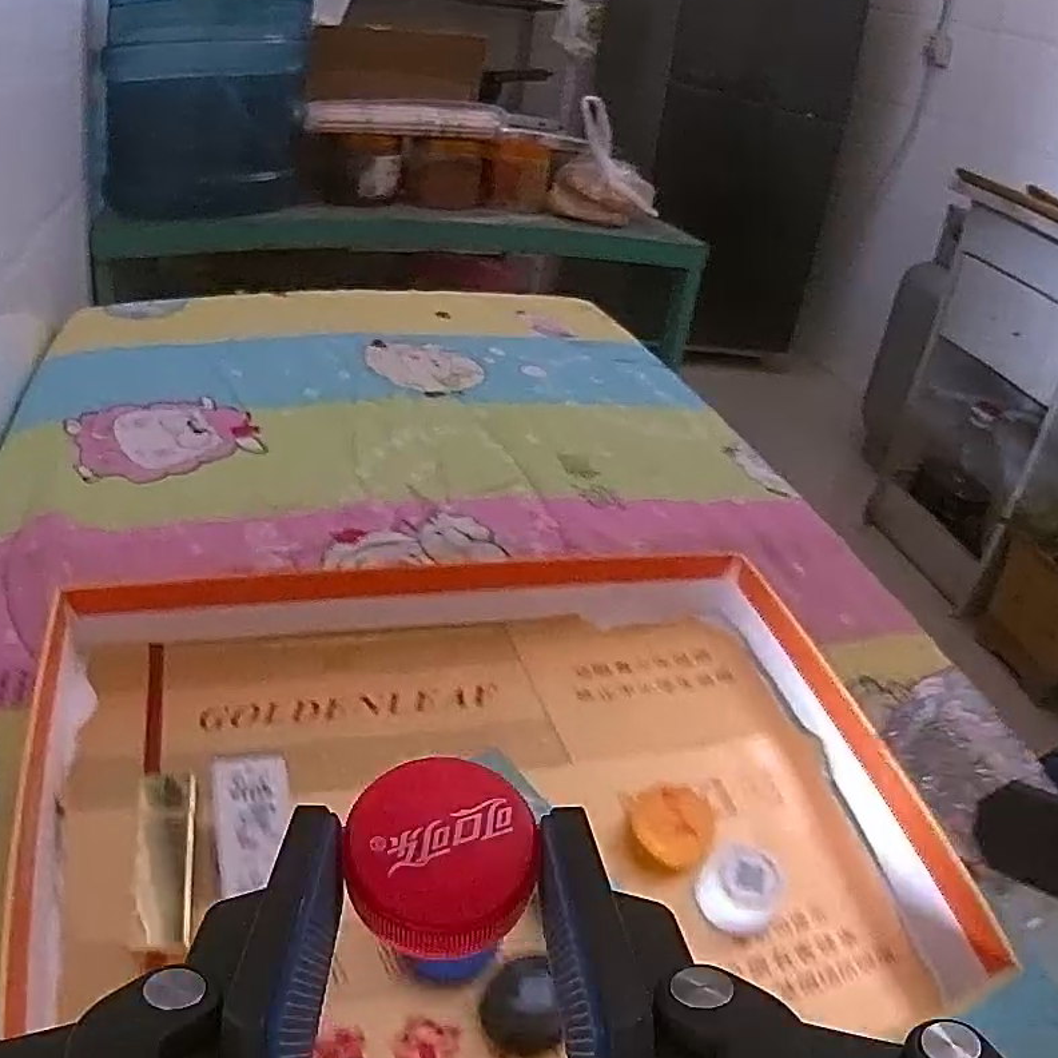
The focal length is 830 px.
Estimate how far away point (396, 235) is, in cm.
94.2
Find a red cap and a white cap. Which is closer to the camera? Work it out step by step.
Red cap: at (442, 838), depth: about 11.8 cm
White cap: at (739, 886), depth: about 24.8 cm
Compare the depths: 11.8 < 24.8
Closer: red cap
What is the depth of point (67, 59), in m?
0.616
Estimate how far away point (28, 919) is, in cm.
20.7
